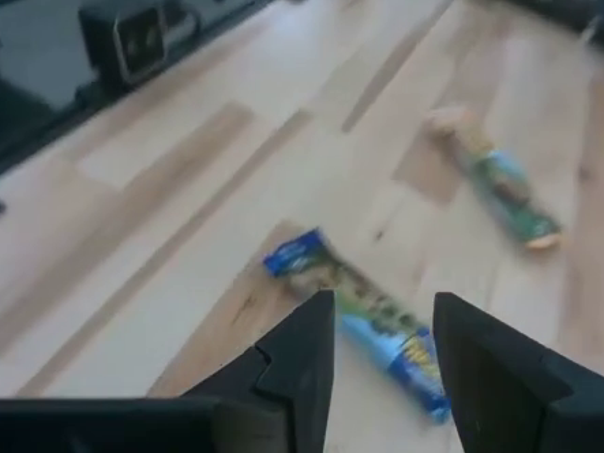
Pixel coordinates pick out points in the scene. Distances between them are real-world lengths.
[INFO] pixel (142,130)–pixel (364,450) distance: 0.23m
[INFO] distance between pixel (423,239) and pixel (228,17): 0.28m
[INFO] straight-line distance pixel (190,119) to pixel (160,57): 0.05m
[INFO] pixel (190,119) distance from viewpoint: 0.31m
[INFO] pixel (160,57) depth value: 0.33m
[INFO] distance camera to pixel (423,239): 0.28m
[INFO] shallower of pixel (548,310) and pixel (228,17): Pixel (548,310)
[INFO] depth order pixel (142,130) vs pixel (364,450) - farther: Pixel (142,130)
